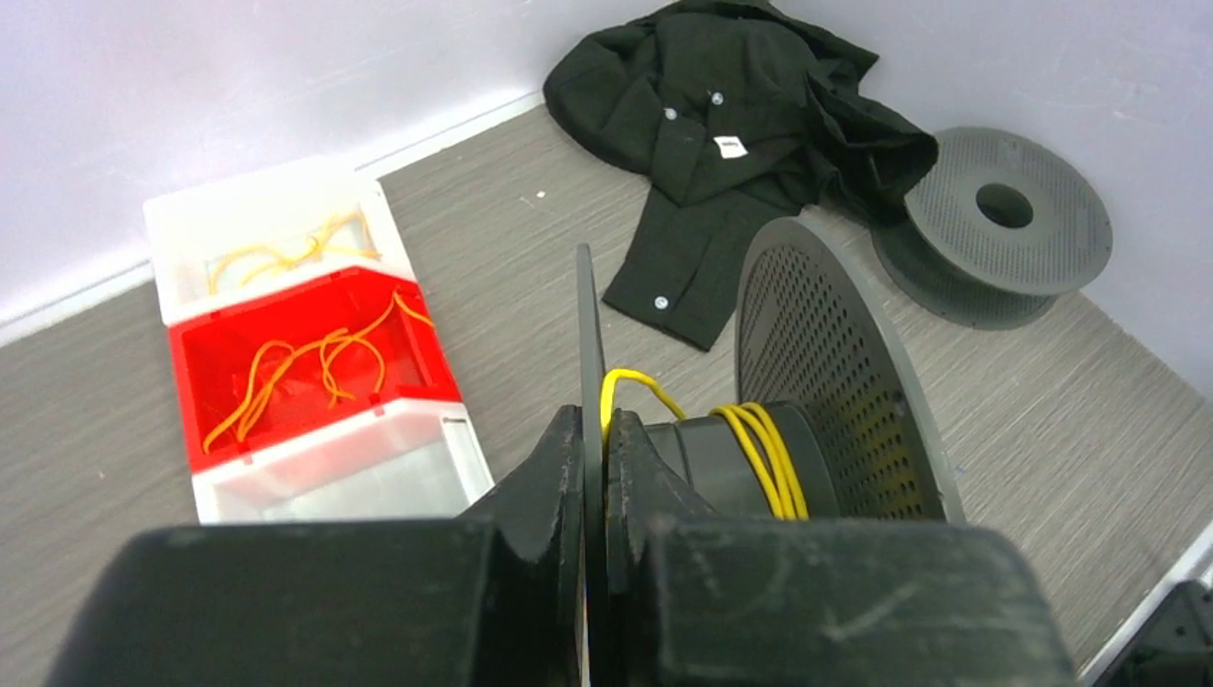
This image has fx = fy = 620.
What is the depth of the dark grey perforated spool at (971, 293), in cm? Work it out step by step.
Actual size ≈ 16.4 cm
Endpoints: (874, 245), (1029, 322)
Size in pixels = √((1029 - 874)² + (322 - 245)²) = 173 px
Depth = focal length · actual size / size in pixels = 620 · 16.4 / 173 = 58.8 cm
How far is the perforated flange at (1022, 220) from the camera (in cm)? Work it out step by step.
Actual size ≈ 17.4 cm
Endpoints: (930, 173), (1105, 263)
Size in pixels = √((1105 - 930)² + (263 - 173)²) = 197 px
Depth = focal length · actual size / size in pixels = 620 · 17.4 / 197 = 54.8 cm
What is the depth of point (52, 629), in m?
0.424
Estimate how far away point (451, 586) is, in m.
0.032
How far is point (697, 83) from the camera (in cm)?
65.1
